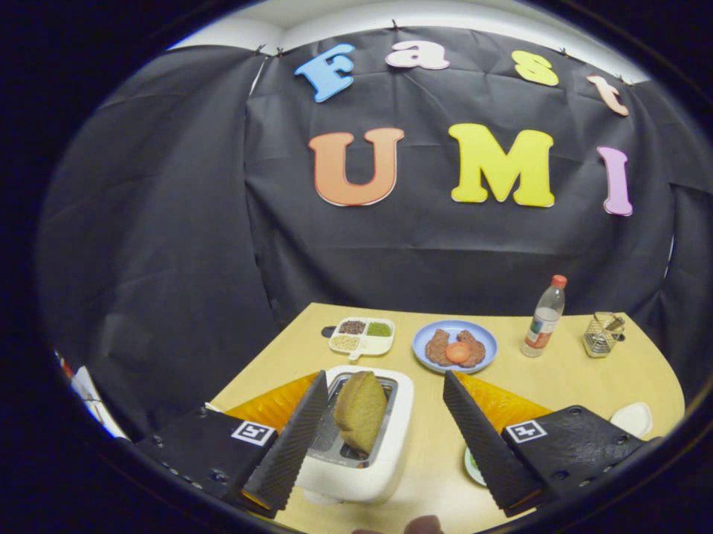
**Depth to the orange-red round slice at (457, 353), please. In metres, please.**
0.478 m

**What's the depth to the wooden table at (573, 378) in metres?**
0.302 m

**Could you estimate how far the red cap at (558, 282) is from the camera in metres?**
0.362 m

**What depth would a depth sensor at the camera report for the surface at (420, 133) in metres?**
0.653 m

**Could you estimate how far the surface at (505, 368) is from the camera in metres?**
0.419 m

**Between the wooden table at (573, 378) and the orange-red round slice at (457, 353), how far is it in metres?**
0.314 m

